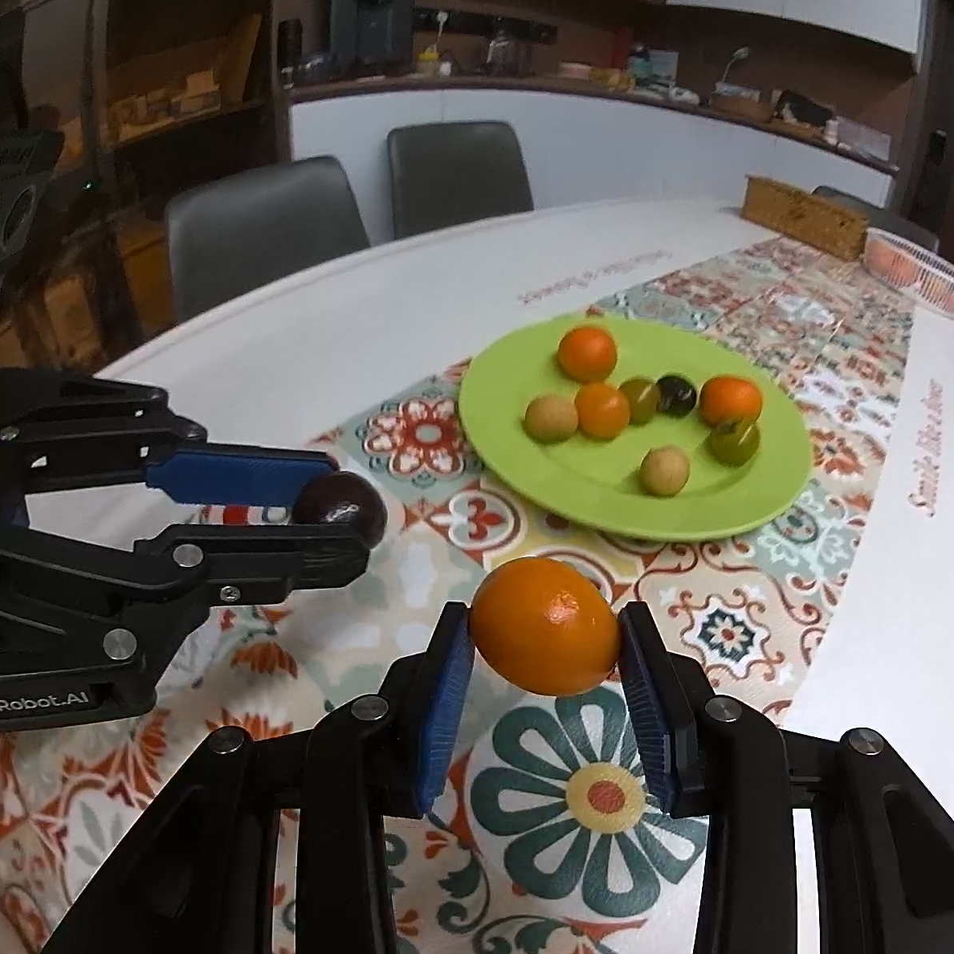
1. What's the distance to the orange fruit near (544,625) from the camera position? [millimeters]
109 mm
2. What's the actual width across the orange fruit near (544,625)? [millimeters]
39 mm
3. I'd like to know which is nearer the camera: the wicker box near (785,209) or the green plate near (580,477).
the green plate
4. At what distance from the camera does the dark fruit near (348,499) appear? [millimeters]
124 mm
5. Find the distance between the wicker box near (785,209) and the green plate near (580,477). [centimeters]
87.5 cm
